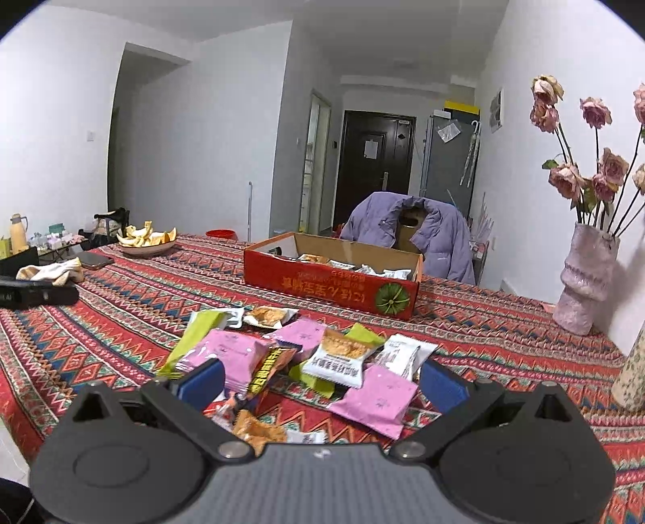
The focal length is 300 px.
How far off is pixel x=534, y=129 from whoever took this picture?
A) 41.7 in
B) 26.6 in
A
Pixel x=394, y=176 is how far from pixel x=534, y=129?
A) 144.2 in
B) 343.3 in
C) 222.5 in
A
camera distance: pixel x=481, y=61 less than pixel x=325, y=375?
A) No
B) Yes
A
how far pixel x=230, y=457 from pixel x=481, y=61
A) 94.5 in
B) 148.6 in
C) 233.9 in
B
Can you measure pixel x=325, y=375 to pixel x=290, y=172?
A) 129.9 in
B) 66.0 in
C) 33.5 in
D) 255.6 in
A
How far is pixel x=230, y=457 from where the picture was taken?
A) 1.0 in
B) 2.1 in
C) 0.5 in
B
